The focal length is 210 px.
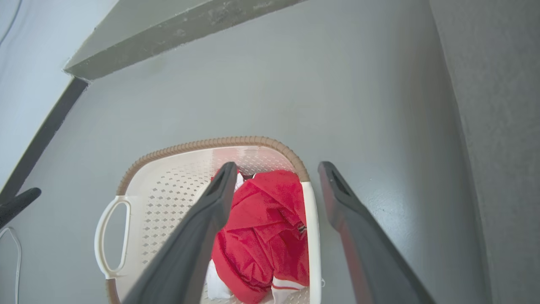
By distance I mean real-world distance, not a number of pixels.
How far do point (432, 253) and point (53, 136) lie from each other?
1.113 m

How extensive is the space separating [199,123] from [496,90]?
46.9 centimetres

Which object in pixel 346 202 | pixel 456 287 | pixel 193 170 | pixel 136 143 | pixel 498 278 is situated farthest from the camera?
pixel 136 143

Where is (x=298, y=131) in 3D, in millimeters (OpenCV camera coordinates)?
(51, -35, 371)

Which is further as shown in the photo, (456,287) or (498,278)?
(456,287)

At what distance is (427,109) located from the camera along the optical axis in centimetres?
29.8

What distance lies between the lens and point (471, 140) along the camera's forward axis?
0.158m

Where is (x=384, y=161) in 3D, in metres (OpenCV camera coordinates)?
(0.168, 0.015, 0.302)

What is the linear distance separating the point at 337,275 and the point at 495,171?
228 mm

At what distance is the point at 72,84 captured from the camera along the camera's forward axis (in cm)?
66.6

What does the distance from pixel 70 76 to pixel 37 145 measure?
296 mm

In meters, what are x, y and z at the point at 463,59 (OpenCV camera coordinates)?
(0.153, -0.072, 0.157)

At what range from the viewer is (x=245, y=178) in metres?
0.340

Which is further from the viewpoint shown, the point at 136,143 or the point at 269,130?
the point at 136,143

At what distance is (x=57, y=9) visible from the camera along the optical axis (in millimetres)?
528

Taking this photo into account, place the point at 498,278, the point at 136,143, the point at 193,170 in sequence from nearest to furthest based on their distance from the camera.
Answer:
the point at 498,278, the point at 193,170, the point at 136,143

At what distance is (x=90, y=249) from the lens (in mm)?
507

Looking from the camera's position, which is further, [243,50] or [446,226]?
[243,50]

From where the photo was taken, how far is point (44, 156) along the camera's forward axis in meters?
0.743

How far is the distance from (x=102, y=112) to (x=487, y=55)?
0.879m

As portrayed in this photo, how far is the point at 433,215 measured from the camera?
262mm

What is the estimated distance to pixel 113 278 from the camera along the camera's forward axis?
0.266m

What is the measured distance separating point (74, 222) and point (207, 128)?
0.495 meters
